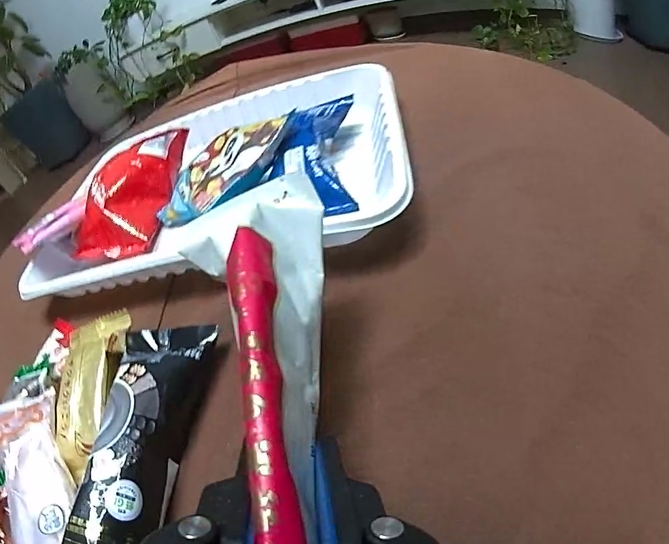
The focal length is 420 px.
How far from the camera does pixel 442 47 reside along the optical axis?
38.1cm

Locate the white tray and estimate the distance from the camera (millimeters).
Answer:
[389, 144], 224 millimeters

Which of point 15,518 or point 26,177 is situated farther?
point 26,177

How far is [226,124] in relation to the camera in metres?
0.346

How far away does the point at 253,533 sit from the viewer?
6.7cm

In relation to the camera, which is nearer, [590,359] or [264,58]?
[590,359]

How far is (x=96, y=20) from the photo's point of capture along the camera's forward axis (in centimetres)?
172.3

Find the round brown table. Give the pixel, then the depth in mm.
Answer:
(593, 348), 141 mm

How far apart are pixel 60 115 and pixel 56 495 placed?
257.9cm

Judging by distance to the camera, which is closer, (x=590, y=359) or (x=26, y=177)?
(x=590, y=359)

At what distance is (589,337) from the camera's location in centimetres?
14.5

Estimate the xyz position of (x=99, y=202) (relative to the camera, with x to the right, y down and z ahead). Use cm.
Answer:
(-16.4, -5.6, 26.2)

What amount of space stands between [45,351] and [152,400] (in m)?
0.119

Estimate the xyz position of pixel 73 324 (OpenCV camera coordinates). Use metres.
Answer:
(-0.177, 0.030, 0.243)

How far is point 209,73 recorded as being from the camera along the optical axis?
75.57 inches

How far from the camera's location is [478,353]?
0.155 m

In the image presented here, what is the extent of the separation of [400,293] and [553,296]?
6.9 centimetres

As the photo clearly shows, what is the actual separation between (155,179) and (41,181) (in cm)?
268.1

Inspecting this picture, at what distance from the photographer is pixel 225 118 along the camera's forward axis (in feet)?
1.125
